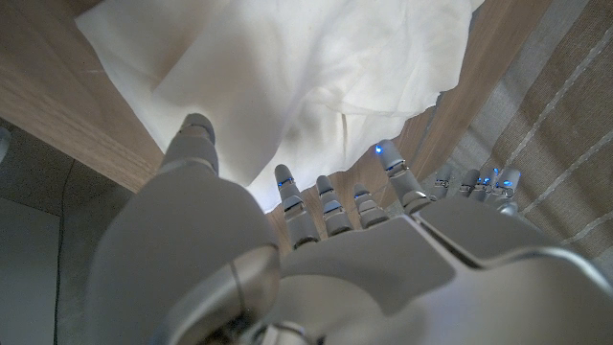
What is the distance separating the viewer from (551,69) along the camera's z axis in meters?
0.457

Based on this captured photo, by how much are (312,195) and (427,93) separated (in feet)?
0.802

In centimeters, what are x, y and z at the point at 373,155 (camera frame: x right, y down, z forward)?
(14.3, -4.1, 42.7)

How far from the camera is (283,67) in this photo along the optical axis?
176 millimetres

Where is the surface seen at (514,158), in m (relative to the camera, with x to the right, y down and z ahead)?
(0.616, -0.052, 0.617)

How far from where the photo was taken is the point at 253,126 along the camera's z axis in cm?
20.3

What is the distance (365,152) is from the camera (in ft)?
1.305

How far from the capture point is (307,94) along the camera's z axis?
0.220 metres

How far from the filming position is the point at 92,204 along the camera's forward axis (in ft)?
3.512

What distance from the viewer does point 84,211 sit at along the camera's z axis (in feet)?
3.413

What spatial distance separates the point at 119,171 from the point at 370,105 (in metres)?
0.259

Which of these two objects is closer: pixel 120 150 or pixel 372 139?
pixel 120 150

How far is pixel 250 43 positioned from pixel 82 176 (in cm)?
133.1

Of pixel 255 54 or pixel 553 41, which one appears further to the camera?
pixel 553 41

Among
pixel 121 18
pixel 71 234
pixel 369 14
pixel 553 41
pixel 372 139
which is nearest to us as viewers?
pixel 121 18

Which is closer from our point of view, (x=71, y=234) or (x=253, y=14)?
(x=253, y=14)

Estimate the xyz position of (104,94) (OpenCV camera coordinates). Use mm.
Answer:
(-129, -50, 140)

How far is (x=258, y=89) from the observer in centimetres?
18.3

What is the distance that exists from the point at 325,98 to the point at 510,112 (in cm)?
62.5

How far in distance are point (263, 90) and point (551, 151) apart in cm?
74.2

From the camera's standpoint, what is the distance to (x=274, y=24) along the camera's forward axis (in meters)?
0.149

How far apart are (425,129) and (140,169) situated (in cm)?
53.4

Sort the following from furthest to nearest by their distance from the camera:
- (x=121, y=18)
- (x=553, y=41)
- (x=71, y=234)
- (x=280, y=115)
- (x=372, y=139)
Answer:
(x=71, y=234) > (x=553, y=41) > (x=372, y=139) > (x=280, y=115) > (x=121, y=18)
